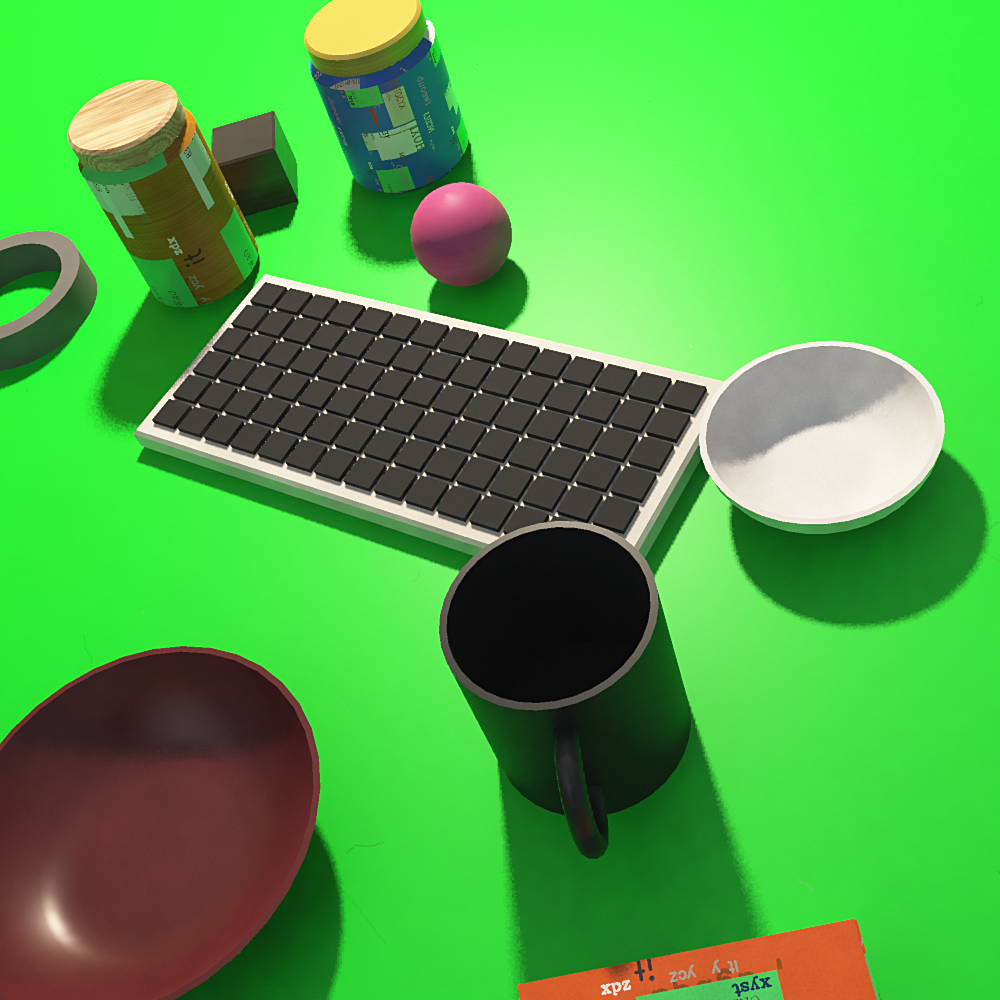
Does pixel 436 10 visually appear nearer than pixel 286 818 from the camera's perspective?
No

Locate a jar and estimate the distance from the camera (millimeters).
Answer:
[163,193], 756 millimeters

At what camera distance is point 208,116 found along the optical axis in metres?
0.955

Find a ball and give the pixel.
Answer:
(461, 234)

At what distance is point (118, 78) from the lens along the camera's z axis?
1.017 metres

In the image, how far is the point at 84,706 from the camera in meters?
0.623

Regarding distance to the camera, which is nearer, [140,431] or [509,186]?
[140,431]

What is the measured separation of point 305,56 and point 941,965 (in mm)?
744

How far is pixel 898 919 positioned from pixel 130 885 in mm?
317

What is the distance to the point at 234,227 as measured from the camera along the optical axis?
804mm

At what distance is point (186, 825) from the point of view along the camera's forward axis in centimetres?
59.9

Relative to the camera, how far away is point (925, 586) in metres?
0.587

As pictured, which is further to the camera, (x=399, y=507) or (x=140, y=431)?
(x=140, y=431)

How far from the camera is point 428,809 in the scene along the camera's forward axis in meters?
0.579

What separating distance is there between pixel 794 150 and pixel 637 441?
0.772 ft

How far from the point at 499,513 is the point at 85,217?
432 mm

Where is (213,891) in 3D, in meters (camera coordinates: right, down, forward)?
(-0.121, 0.165, 0.575)

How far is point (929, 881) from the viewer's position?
1.672 ft

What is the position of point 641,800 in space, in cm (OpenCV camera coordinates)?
(5.8, 12.3, 55.7)
